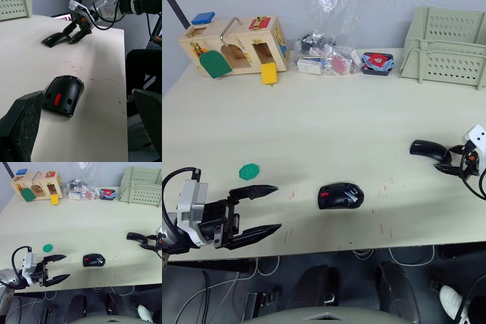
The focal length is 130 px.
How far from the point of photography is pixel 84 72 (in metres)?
0.326

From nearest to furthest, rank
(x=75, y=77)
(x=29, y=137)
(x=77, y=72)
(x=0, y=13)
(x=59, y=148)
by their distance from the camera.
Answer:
(x=29, y=137)
(x=59, y=148)
(x=75, y=77)
(x=77, y=72)
(x=0, y=13)

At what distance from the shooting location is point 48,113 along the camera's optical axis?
0.214 m

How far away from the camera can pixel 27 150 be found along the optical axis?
6.9 cm

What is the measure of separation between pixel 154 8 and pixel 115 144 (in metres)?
0.349

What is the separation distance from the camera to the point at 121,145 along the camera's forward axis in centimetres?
18.4

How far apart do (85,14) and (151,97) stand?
1.399 feet

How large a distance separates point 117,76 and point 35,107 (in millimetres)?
275

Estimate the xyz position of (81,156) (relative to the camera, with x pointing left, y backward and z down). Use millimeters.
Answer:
(-1, -165, 94)

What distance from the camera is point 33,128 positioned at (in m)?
0.079

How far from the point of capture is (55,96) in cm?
21.8

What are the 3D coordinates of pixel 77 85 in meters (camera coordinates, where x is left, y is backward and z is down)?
(0.007, -0.244, 0.008)

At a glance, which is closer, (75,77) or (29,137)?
(29,137)

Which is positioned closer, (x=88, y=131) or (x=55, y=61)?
(x=88, y=131)

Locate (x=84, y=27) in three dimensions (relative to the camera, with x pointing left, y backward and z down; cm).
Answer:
(-1.2, -46.5, -18.5)

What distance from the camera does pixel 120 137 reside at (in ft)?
0.636

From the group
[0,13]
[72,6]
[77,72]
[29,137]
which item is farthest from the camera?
[0,13]

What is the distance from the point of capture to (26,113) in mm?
68

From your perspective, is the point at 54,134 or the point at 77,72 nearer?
the point at 54,134

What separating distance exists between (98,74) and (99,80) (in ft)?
0.086

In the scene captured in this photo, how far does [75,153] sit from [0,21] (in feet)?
2.235

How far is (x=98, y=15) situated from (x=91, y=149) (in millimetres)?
436

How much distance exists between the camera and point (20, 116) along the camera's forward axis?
0.204 feet
